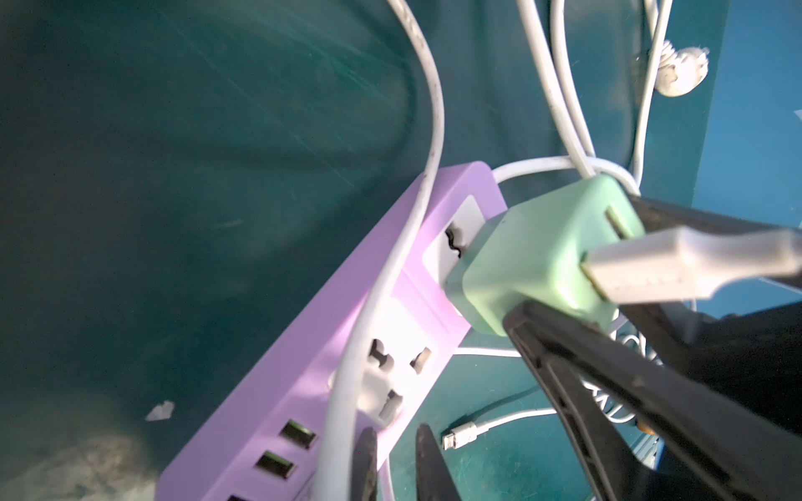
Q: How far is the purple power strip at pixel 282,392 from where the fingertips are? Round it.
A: Something like 4 cm.
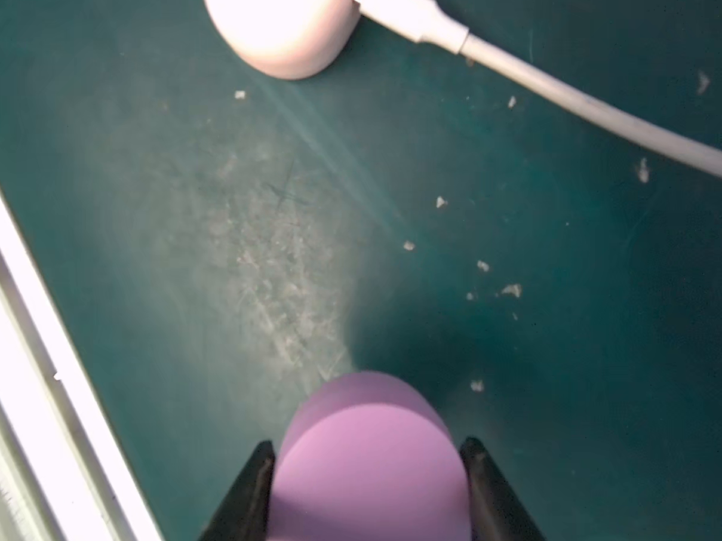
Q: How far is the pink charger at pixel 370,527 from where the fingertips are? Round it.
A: Something like 2 cm.
